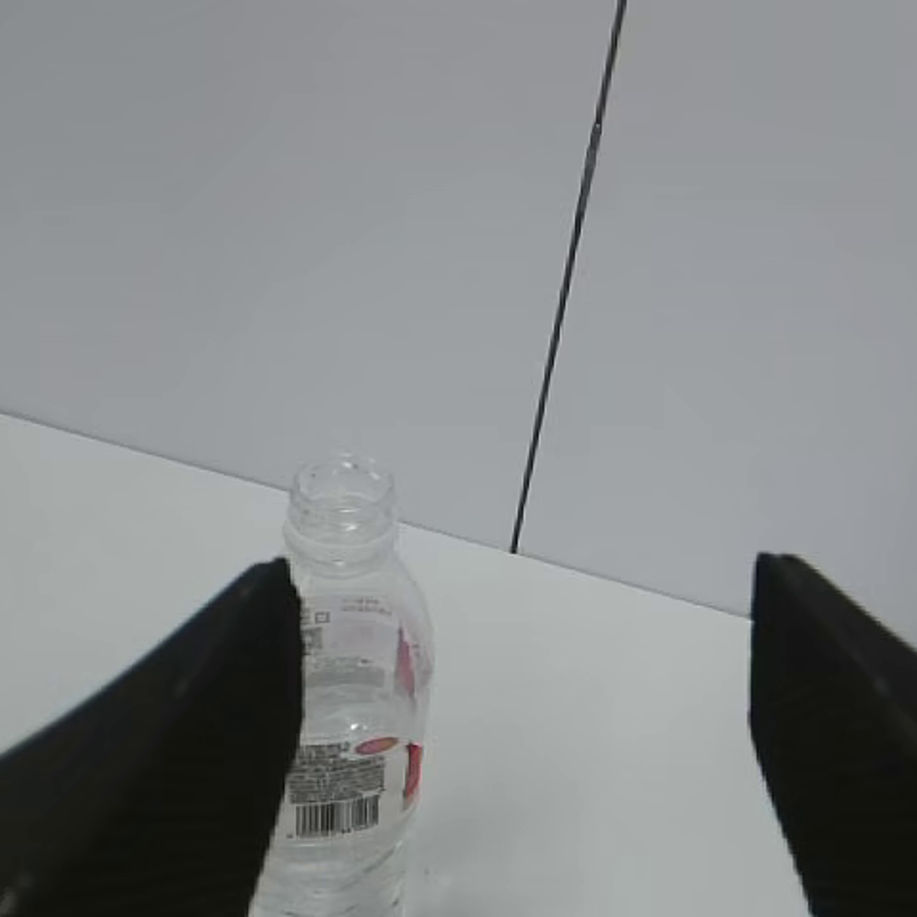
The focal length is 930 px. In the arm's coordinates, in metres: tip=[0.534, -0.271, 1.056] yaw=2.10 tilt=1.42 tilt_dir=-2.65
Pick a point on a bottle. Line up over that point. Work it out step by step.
Bottle: pixel (348, 726)
Going straight down, the gripper lands: below the picture
Gap right in the picture ~ -0.012 m
Gap up in the picture ~ 0.092 m
Picture right, in the arm's axes = (cos(yaw), sin(yaw)) = (cos(2.10), sin(2.10)) = (-0.505, 0.863)
Picture up, in the arm's axes = (-sin(yaw), cos(yaw)) = (-0.863, -0.505)
Move = gap right * picture right + gap up * picture up = -0.012 * (-0.505, 0.863) + 0.092 * (-0.863, -0.505) = (-0.073, -0.057) m
New position = tip + move = (0.534, -0.271) + (-0.073, -0.057) = (0.461, -0.328) m
Length of the move = sqrt((-0.073)**2 + (-0.057)**2) = 0.093 m
Lined up before moving (within 0.02 m)? 0.093 >= 0.02, so no
